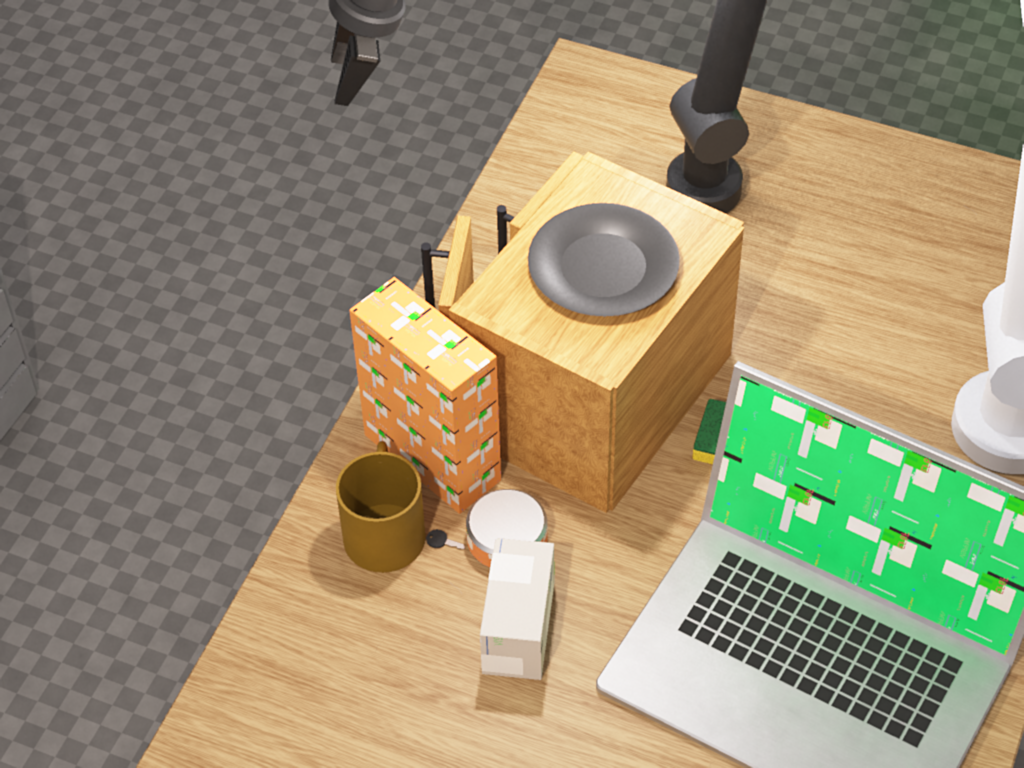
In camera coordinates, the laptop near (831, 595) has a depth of 7.0 ft.
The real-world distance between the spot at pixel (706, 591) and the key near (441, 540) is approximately 0.9 ft.
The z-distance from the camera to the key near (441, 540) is 7.2 ft.
